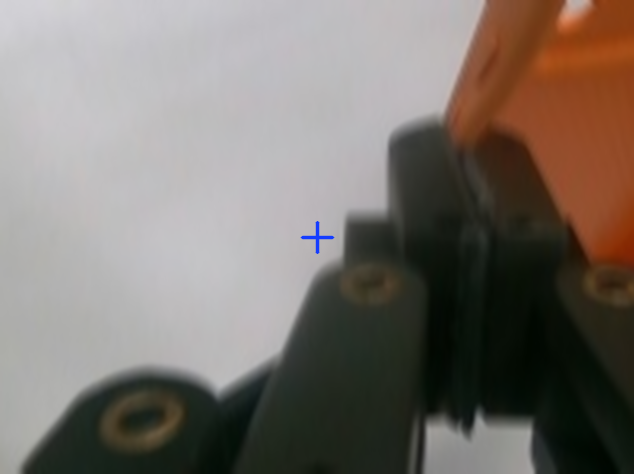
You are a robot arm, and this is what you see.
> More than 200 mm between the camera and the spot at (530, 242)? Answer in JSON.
{"value": false}
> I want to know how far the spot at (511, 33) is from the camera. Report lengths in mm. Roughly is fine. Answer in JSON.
{"value_mm": 96}
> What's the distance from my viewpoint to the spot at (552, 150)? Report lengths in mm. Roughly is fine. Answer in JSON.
{"value_mm": 142}
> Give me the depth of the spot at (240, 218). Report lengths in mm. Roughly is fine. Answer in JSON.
{"value_mm": 274}
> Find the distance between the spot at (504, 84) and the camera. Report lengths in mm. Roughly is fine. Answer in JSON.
{"value_mm": 101}
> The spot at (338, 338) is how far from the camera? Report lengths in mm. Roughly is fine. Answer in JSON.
{"value_mm": 72}
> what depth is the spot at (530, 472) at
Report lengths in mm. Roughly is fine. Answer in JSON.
{"value_mm": 253}
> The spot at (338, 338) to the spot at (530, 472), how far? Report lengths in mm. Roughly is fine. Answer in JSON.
{"value_mm": 212}
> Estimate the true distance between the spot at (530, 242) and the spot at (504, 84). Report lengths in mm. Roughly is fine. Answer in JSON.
{"value_mm": 29}
